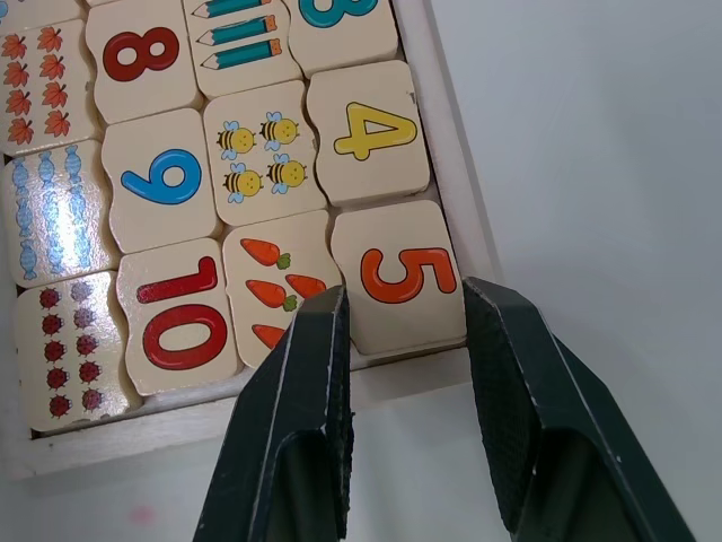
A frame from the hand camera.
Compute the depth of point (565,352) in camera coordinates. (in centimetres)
7
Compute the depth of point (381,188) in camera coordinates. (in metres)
0.11
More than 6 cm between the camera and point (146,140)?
Yep
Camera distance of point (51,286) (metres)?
0.11
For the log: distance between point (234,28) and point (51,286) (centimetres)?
8
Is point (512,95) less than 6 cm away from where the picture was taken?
Nope
